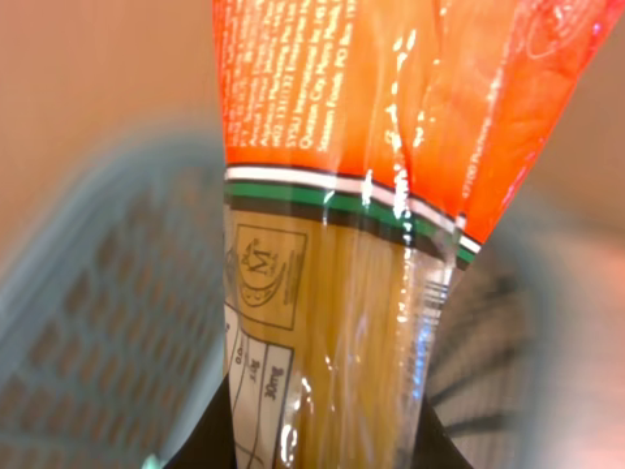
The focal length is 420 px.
whats closer to the camera pixel (548, 355) or pixel (432, 115)
Tell me briefly.
That's pixel (432, 115).

How far away does pixel (505, 253) sit from the point where this was shot? Tell me briefly.
That's 529 mm.

Pixel (530, 325) or pixel (330, 179): which one is farther away from the camera? Tell me briefly.
Pixel (530, 325), it's more distant.

Quick check: how far is pixel (432, 115) from pixel (530, 325)? Tell me briefly.
489 mm or so.

What's the spatial distance between pixel (570, 133) and pixel (330, 179)? Tell me briefly.
Approximately 459 mm.

